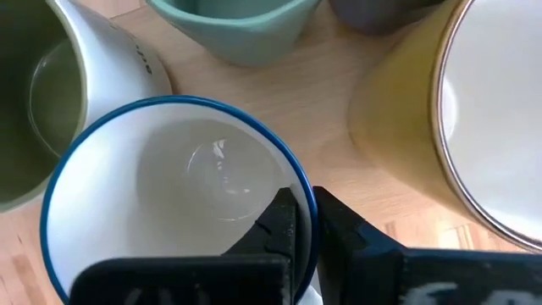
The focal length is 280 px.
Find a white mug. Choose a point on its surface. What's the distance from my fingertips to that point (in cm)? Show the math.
Where the fingertips would meet: at (302, 200), depth ≈ 10.9 cm
White mug: at (174, 170), depth ≈ 12.9 cm
Forward = object depth - fingertip depth = 12.9 - 10.9 = 2.0 cm
Right of the fingertips ≈ -5.9 cm
Down from the fingertips ≈ -1.1 cm
Straight-line distance = √(forward² + right² + down²) = √(2.0² + (-5.9)² + (-1.1)²) = 6.3 cm
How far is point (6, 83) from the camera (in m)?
0.156
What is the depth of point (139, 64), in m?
0.140
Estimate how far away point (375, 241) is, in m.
0.065
